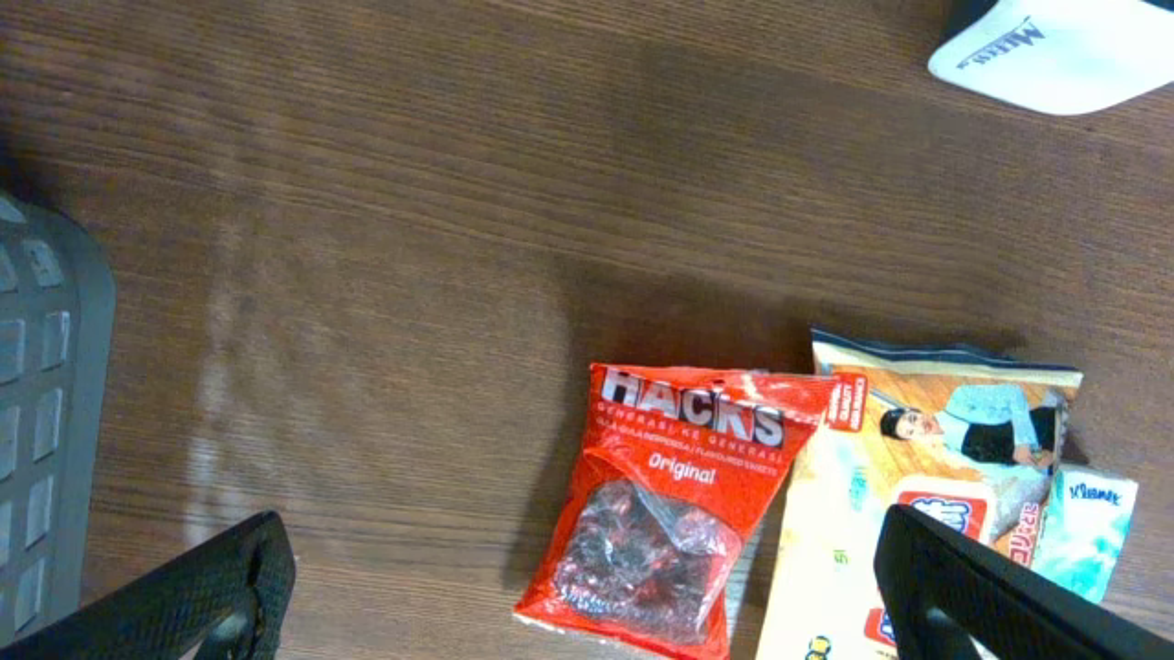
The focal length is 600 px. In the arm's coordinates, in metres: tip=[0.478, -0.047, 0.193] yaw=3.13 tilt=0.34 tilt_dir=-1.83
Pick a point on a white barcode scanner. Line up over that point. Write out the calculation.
White barcode scanner: pixel (1061, 55)
Spot straight below the gripper: (552, 348)
Error right in the image ≈ 0.212 m
Error up in the image ≈ 0.130 m
Image right, in the arm's axes = (cos(yaw), sin(yaw)) = (cos(3.13), sin(3.13)) = (-1.000, 0.012)
Image up, in the arm's axes = (-sin(yaw), cos(yaw)) = (-0.012, -1.000)
Move = error right · image right + error up · image up = 0.212 · (-1.000, 0.012) + 0.130 · (-0.012, -1.000) = (-0.214, -0.127) m
Goal = tip + move = (0.478, -0.047) + (-0.214, -0.127) = (0.264, -0.174) m
Length of the move = √((-0.214)² + (-0.127)²) = 0.249 m
Lined up already (within 0.02 m)? 0.249 ≥ 0.02, so no
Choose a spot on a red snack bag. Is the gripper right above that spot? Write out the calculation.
Red snack bag: pixel (699, 431)
Spot straight below the gripper: (552, 348)
Error right in the image ≈ 0.067 m
Error up in the image ≈ -0.035 m
Image right, in the arm's axes = (cos(yaw), sin(yaw)) = (cos(3.13), sin(3.13)) = (-1.000, 0.012)
Image up, in the arm's axes = (-sin(yaw), cos(yaw)) = (-0.012, -1.000)
Move = error right · image right + error up · image up = 0.067 · (-1.000, 0.012) + (-0.035) · (-0.012, -1.000) = (-0.067, 0.036) m
Goal = tip + move = (0.478, -0.047) + (-0.067, 0.036) = (0.411, -0.011) m
Length of the move = √((-0.067)² + 0.036²) = 0.076 m
Lined up (within 0.02 m)? 0.076 ≥ 0.02, so no
